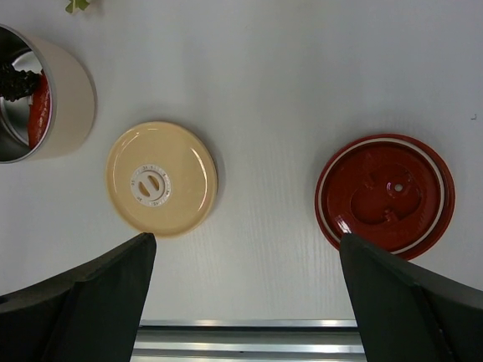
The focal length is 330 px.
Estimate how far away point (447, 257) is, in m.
0.298
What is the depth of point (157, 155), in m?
0.315
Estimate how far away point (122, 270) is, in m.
0.113
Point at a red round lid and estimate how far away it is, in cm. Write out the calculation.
Pixel: (385, 191)
Edge pixels: (317, 183), (453, 204)
Span in the image = sqrt((453 - 317)**2 + (204 - 183)**2) = 138 px
True span ~ 11.6 cm
Depth = focal length * true span / span in the image = 330 * 11.6 / 138 = 27.7 cm
